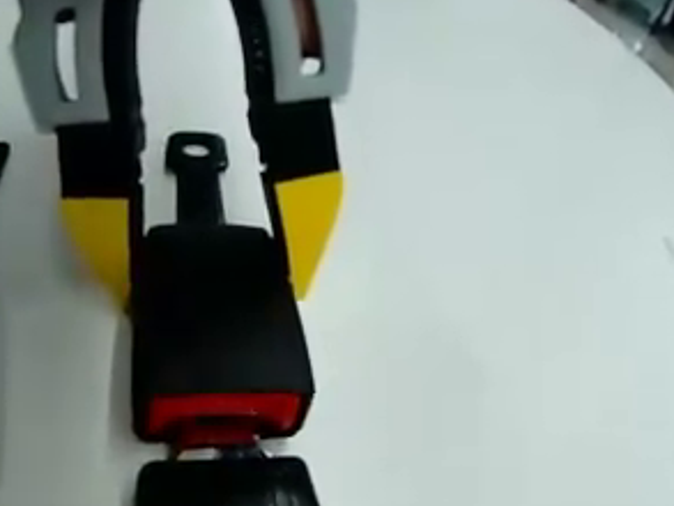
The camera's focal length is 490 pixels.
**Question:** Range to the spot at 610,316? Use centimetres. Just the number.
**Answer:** 24.1

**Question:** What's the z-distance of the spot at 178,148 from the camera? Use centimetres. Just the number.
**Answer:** 21.2

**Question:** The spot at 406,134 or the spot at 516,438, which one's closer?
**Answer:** spot at 516,438

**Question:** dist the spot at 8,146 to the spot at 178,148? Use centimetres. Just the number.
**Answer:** 8.5

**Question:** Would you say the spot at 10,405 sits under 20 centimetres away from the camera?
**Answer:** yes

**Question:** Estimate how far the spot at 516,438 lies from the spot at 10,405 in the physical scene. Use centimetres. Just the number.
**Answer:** 18.4

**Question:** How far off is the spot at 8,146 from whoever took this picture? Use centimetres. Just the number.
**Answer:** 19.2

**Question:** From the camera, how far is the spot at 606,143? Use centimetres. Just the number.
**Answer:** 40.9

